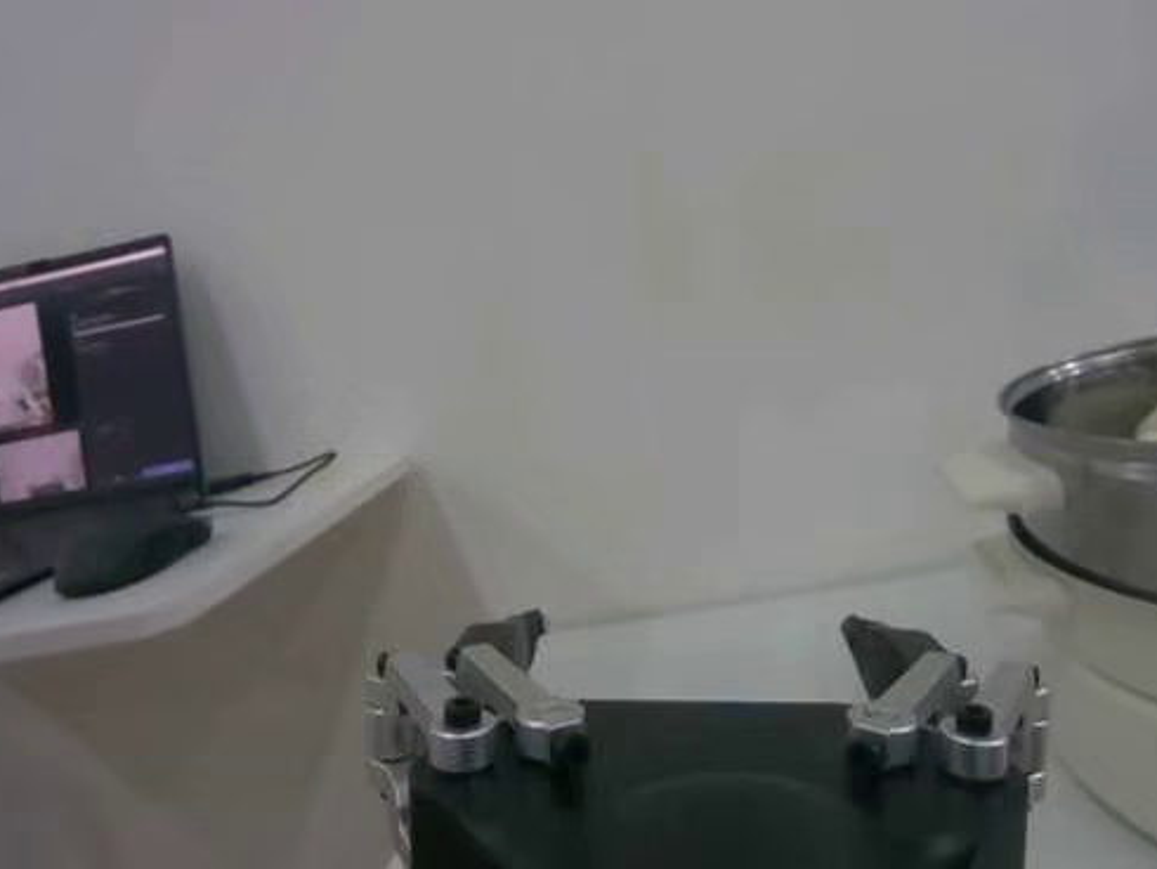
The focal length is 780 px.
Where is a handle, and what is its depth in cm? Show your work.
Pixel: (997, 478)
Opposite edges: (948, 477), (1059, 477)
Span in the image = 1059 - 948 = 111 px
True span ~ 5.5 cm
Depth = focal length * true span / span in the image = 780 * 5.5 / 111 = 38.6 cm
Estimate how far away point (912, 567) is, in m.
0.746
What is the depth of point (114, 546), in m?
0.505
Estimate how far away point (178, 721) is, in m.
0.855
